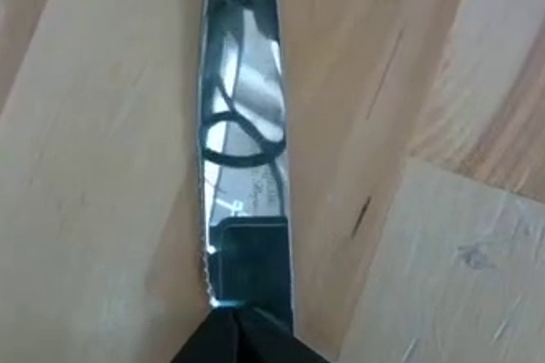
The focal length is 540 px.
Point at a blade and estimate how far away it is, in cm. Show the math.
Position in the image: (246, 192)
Endpoints: (198, 144), (285, 140)
Span in the image = √((285 - 198)² + (144 - 140)²) = 87 px
Real span ≈ 1.8 cm
Depth = focal length · real span / span in the image = 540 · 1.8 / 87 = 11.2 cm
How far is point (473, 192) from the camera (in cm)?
11.0
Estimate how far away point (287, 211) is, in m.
0.111
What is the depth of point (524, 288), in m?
0.108
